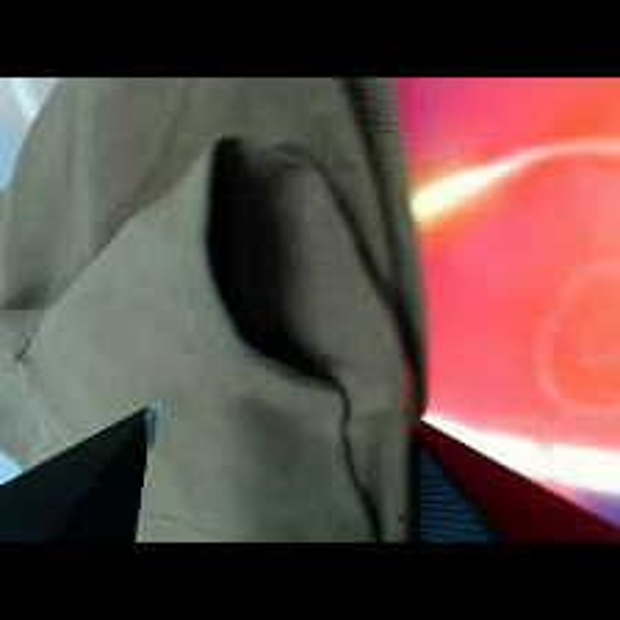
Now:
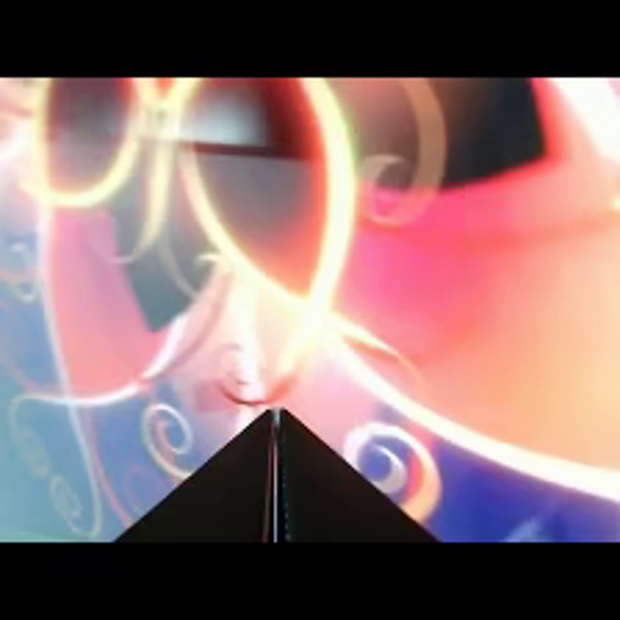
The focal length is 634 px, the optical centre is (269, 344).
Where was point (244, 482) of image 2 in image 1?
on the gripper
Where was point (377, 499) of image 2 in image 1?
on the gripper
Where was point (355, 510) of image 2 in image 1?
on the gripper
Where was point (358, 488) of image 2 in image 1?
on the gripper
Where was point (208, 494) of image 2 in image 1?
on the gripper
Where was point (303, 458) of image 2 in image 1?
on the gripper
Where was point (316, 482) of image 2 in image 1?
on the gripper
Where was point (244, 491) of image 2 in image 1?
on the gripper
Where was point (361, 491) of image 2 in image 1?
on the gripper
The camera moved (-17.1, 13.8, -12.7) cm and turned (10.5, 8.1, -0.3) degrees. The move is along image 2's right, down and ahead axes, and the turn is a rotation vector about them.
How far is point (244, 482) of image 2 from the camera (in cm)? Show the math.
Match in image 1: it moves with the camera, so can't triangulate
Depth by eye ~ 14.5 cm
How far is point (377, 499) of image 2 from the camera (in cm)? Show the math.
Match in image 1: it moves with the camera, so can't triangulate
Depth by eye ~ 13.8 cm
